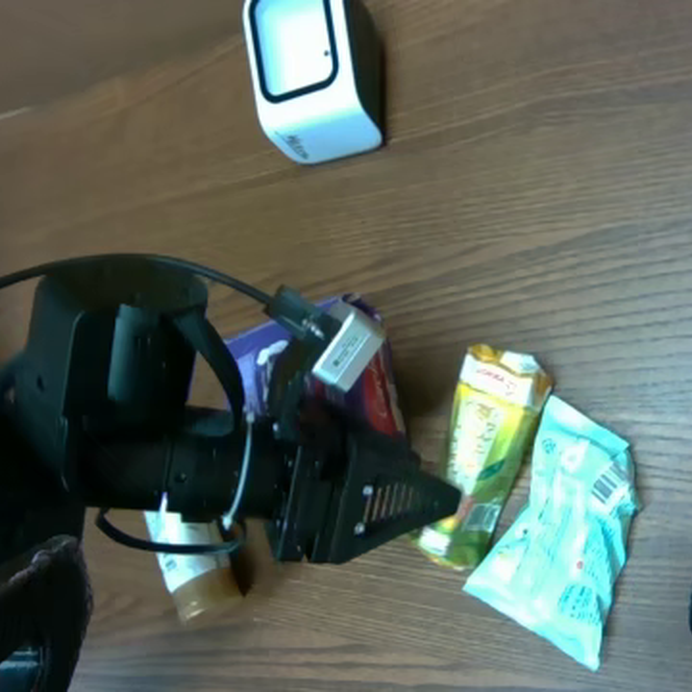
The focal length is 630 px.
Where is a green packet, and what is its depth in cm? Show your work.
Position in the image: (504, 381)
Edges: (457, 567), (512, 353)
Apparent size = √((512 − 457)² + (567 − 353)²) = 221 px
Actual size ≈ 13.5 cm
Distance from the camera = focal length × actual size / apparent size = 630 × 13.5 / 221 = 38.5 cm
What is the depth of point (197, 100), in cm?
62.3
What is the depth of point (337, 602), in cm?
45.6
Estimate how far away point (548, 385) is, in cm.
39.7
